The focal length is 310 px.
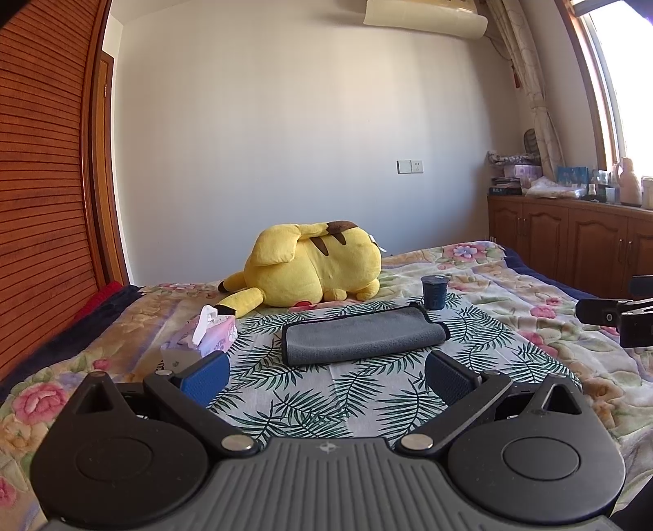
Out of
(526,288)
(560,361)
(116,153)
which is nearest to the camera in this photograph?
(560,361)

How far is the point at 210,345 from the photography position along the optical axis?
1.576ft

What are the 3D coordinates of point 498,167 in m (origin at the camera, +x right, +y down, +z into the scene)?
(1.152, -0.788, 1.738)

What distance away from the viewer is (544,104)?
1.312 m

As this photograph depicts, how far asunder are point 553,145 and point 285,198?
5.717 ft

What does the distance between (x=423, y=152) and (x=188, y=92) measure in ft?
5.118

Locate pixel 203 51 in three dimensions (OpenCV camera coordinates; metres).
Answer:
(-0.826, -1.499, 1.415)

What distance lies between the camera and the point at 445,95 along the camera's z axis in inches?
64.99

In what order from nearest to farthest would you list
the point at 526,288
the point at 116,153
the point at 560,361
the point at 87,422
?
the point at 87,422 → the point at 560,361 → the point at 526,288 → the point at 116,153

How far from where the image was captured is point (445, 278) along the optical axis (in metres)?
0.670

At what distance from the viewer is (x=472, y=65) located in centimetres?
158.3

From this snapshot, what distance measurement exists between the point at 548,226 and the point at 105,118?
2.747m

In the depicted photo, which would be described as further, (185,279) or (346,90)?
(185,279)

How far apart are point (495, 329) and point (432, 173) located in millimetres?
1527

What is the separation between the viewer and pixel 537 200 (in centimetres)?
135.9

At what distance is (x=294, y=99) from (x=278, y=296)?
1406mm

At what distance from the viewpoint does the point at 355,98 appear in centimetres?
162.8

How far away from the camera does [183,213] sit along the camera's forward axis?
1.712 m

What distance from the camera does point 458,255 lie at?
1103 millimetres

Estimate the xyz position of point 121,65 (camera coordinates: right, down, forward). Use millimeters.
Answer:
(-1485, -1540, 1334)

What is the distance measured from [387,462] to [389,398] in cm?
35.7

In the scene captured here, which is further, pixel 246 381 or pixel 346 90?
pixel 346 90

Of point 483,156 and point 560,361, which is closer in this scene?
point 560,361
